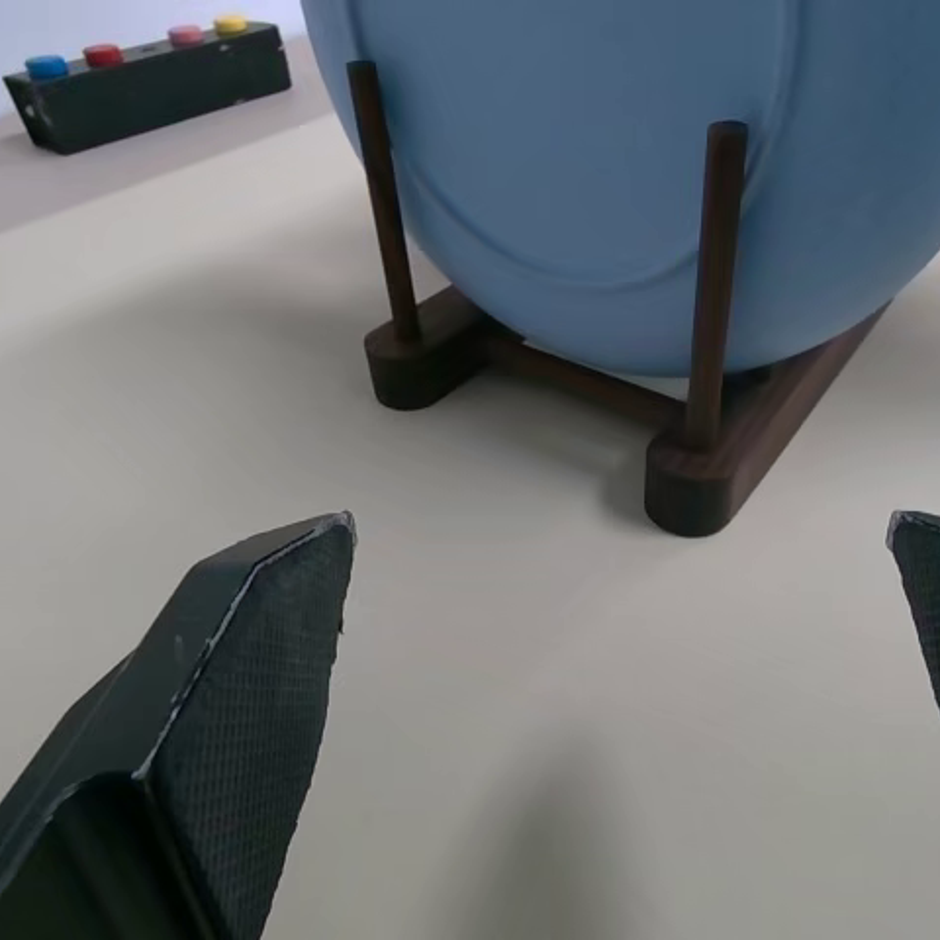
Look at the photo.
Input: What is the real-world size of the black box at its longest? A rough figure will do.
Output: approx. 174 millimeters
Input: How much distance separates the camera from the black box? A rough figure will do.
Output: approx. 490 millimeters
